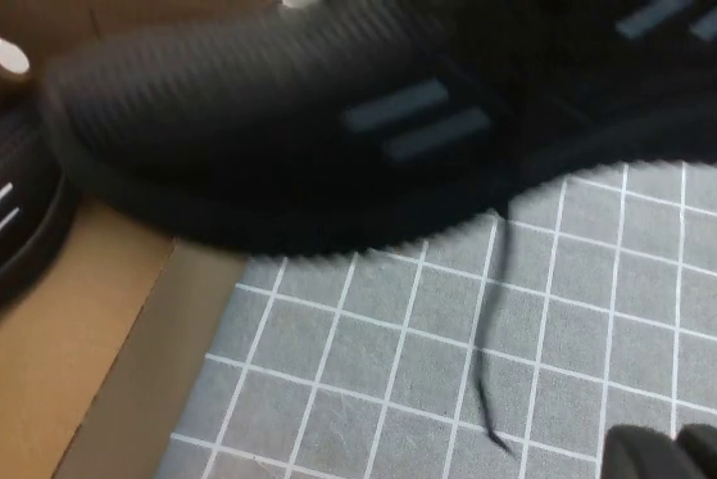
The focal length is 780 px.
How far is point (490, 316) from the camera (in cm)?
45.5
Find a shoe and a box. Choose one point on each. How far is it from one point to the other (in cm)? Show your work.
Shoe: at (19, 198), depth ≈ 40.6 cm
Box: at (96, 353), depth ≈ 41.5 cm
Gap in the image plane ≈ 8.9 cm
Depth gap = 41.5 − 40.6 = 0.9 cm
Distance = √(gap in the image plane² + depth gap²) = √(8.9² + 0.9²) = 8.9 cm
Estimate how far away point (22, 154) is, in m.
0.41
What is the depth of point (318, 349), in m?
0.43
